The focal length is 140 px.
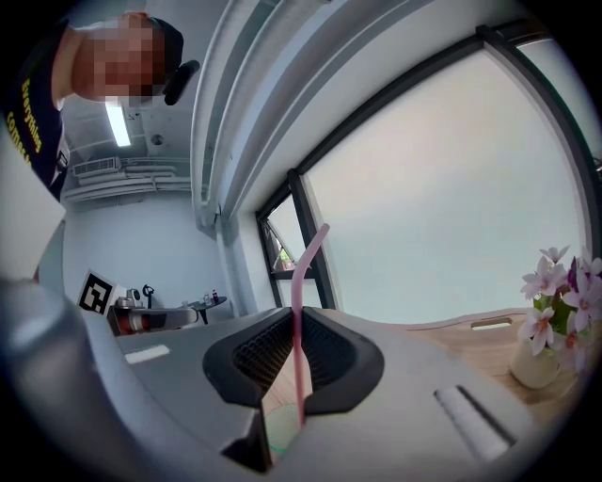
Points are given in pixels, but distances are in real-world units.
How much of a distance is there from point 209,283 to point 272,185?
1.96 m

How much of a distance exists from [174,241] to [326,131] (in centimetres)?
267.8

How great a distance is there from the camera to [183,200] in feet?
7.00

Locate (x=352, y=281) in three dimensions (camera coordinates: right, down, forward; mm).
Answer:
(356, 307, 954)

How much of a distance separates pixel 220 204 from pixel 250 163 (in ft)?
3.27

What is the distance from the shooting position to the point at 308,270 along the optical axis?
116.4 cm

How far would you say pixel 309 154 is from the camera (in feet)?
3.38

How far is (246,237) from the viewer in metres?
1.74

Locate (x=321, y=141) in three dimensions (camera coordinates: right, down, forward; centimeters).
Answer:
(14.1, -70.5, 91.8)

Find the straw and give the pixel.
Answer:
[297, 358]

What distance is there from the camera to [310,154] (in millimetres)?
1022

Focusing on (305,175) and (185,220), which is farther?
(185,220)

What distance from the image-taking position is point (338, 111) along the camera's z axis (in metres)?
0.67

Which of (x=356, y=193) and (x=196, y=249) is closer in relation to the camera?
(x=356, y=193)

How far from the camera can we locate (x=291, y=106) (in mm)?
707

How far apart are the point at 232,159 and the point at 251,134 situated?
12.68 inches

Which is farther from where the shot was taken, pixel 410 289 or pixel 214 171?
pixel 214 171

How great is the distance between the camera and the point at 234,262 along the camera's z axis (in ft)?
7.12
